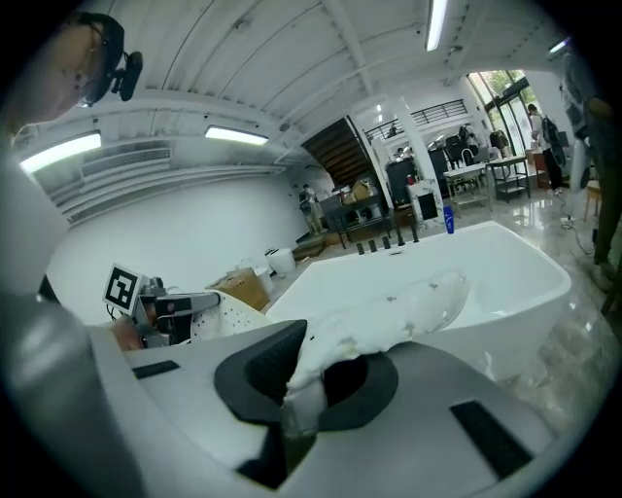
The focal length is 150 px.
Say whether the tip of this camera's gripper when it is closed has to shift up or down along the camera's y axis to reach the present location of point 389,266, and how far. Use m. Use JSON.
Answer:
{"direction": "down", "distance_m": 0.099}

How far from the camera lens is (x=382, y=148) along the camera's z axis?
3.570 metres

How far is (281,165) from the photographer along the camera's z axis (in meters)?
4.310

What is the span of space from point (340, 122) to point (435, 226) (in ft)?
10.754

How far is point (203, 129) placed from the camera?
5.595ft

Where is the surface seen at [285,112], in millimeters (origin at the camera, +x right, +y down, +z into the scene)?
(-442, -2570, 2304)

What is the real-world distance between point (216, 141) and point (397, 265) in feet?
10.931

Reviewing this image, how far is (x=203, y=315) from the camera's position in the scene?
0.206 meters

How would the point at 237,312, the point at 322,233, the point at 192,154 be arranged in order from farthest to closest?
the point at 322,233 > the point at 192,154 > the point at 237,312

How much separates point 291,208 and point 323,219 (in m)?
1.280

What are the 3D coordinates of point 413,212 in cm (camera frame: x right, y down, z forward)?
(221.9, -65.8, 268.5)

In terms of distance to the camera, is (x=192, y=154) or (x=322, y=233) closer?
(x=192, y=154)

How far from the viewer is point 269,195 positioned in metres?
4.310

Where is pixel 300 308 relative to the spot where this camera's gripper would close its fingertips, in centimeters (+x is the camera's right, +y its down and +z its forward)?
(-3.8, 35.3, 77.1)

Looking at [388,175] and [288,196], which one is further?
[288,196]

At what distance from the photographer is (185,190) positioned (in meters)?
2.349

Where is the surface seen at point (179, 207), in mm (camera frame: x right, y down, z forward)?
(-2422, -681, 2220)

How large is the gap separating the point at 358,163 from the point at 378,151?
35.04 inches

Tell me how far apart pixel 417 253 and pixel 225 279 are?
8.226 feet

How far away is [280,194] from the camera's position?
472.5 cm

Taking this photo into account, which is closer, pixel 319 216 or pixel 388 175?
pixel 388 175

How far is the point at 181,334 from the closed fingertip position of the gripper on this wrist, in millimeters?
243

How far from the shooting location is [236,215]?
3248mm

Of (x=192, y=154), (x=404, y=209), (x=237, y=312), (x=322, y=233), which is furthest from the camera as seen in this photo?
(x=322, y=233)

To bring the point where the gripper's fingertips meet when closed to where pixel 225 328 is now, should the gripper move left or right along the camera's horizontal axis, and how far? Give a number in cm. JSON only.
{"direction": "left", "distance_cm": 13.4}

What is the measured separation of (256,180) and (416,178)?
13.134 feet

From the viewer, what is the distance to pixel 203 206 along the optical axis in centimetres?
263.8
